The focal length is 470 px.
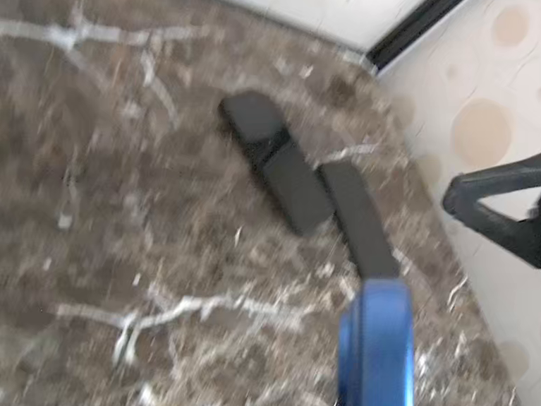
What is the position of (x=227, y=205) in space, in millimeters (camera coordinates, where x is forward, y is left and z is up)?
(448, 34, -4)

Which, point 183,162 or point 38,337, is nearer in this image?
point 38,337

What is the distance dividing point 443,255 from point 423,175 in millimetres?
184

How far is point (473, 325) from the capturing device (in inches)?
24.80

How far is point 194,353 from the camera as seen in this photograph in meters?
0.361

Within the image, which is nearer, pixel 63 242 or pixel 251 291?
pixel 63 242

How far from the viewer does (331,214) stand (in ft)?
1.718

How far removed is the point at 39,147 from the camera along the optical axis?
0.367 m

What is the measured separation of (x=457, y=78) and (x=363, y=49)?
173 mm

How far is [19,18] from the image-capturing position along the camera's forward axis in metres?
0.407

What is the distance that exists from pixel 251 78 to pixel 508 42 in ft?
1.408

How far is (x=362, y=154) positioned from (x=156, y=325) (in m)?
0.379

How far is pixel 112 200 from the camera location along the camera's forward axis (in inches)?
15.01

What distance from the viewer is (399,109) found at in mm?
836

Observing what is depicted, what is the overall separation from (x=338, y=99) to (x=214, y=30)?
0.195m

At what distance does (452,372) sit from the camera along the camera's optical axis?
0.550m

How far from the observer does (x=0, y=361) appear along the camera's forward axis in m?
0.293

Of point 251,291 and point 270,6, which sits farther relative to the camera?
point 270,6

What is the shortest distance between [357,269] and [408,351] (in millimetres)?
462

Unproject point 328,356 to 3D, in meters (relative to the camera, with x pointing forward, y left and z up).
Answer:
(0.436, -0.056, -0.135)

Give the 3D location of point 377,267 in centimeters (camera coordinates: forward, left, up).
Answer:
(53.2, -12.6, -7.0)

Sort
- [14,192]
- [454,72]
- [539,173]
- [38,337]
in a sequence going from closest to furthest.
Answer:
[539,173] → [38,337] → [14,192] → [454,72]

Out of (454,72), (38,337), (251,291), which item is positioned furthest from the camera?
(454,72)
